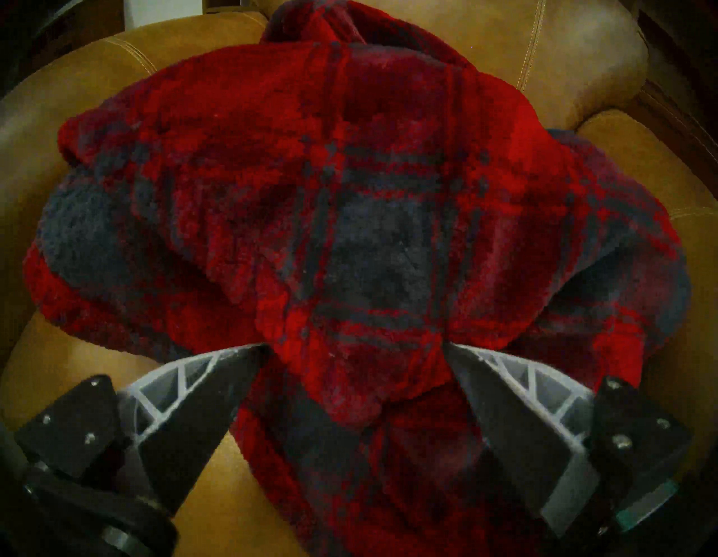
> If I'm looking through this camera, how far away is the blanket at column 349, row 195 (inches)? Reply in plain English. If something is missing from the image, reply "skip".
The camera is separated from the blanket at column 349, row 195 by 3.4 in.
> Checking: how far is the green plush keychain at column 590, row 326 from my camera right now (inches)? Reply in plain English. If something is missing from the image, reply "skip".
skip
